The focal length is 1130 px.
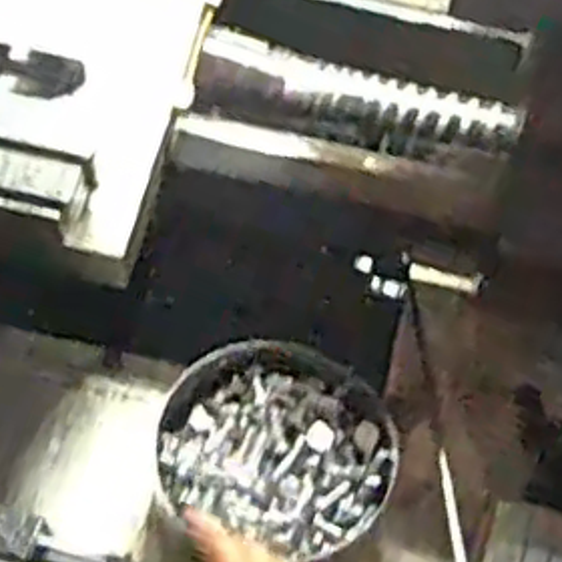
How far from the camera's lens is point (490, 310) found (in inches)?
41.88

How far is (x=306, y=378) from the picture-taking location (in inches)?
38.70

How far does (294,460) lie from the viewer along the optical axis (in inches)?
37.75

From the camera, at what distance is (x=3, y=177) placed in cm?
79.8

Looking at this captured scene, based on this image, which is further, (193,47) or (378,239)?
(378,239)

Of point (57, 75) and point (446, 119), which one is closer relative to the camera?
point (57, 75)

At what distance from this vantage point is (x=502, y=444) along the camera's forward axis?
40.20 inches

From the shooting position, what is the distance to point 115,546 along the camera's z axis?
970mm

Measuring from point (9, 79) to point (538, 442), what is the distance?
55.1 cm

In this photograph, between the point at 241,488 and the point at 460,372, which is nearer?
the point at 241,488

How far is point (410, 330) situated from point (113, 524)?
12.92 inches

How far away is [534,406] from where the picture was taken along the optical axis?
1023 mm

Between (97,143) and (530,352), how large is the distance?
1.467ft

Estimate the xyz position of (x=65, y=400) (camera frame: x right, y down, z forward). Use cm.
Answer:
(-19.7, 10.9, 102.9)

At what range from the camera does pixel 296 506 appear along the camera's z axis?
3.074ft

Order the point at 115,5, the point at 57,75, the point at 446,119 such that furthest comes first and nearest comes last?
the point at 446,119
the point at 115,5
the point at 57,75

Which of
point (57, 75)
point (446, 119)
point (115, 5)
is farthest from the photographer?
point (446, 119)

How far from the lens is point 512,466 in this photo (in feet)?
3.322

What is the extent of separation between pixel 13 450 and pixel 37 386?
0.065 m

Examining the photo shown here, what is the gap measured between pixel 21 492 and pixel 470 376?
417mm

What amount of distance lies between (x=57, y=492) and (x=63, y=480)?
0.013m

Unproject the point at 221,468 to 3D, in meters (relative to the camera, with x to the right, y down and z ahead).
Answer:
(-0.049, 0.156, 0.937)

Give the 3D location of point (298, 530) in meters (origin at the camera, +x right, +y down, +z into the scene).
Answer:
(0.014, 0.204, 0.921)
